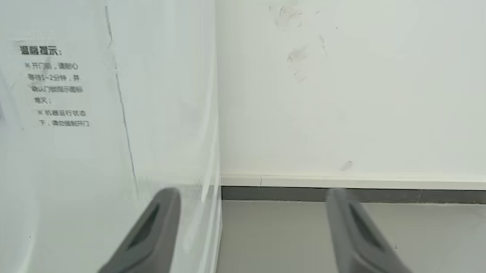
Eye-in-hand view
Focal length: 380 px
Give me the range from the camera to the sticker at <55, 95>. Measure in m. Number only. 0.212
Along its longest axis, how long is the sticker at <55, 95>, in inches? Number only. 2.0
